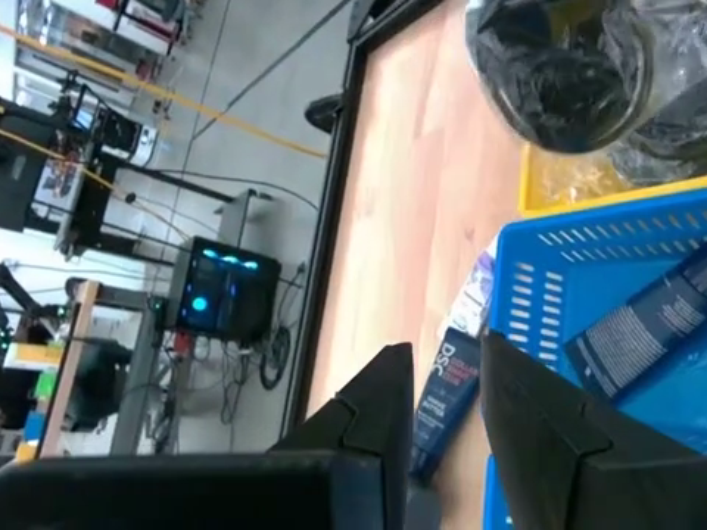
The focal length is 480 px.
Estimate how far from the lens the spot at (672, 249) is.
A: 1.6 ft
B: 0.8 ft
B
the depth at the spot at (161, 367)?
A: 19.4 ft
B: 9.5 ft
B
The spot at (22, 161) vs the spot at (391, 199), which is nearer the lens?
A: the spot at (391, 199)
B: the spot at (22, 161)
A
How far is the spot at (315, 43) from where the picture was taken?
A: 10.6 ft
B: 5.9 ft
A
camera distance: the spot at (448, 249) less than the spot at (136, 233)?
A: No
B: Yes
B
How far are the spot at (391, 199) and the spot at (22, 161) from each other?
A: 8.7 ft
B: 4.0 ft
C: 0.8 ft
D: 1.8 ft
A
